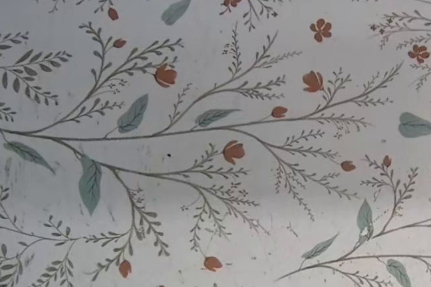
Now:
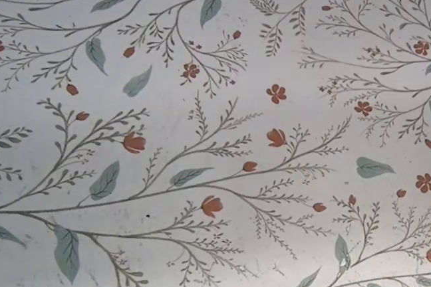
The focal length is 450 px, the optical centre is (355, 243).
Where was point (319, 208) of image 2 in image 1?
[348, 167]
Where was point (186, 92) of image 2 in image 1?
[224, 22]
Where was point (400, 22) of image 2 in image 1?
out of view
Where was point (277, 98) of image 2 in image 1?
[321, 36]
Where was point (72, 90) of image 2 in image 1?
[112, 15]
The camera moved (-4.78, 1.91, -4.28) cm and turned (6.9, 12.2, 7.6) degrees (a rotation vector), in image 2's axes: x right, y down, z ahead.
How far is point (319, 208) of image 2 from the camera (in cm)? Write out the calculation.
In image 1: (348, 167)
Lens distortion: small, but non-square pixels can throw off triangulation
Depth ≈ 35.3 cm
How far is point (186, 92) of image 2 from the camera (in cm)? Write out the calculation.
In image 1: (224, 22)
Lens distortion: small, but non-square pixels can throw off triangulation
Depth ≈ 36.2 cm
